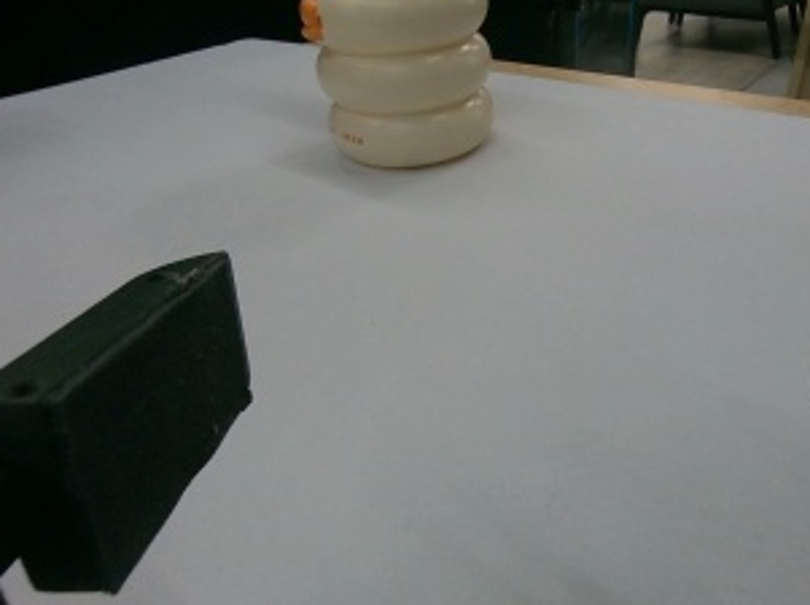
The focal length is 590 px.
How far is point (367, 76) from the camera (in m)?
0.310
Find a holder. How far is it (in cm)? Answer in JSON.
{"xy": [402, 63], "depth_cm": 30.9}
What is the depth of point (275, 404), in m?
0.193
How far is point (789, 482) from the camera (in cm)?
15.7
